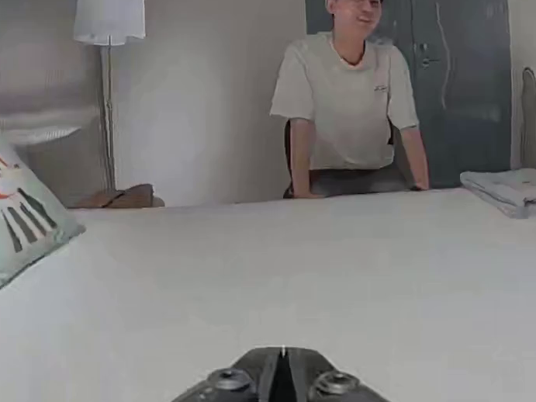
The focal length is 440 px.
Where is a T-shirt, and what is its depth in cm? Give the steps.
Pixel: (351, 105)
Edge pixels: (272, 101), (412, 100)
Size in pixels = sqrt((412 - 272)^2 + (101 - 100)^2) = 140 px
True size ≈ 47.2 cm
Distance from the camera = focal length * true size / size in pixels = 440 * 47.2 / 140 = 148.3 cm
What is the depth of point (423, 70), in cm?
279.5
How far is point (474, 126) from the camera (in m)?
2.891
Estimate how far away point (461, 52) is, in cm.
278.9
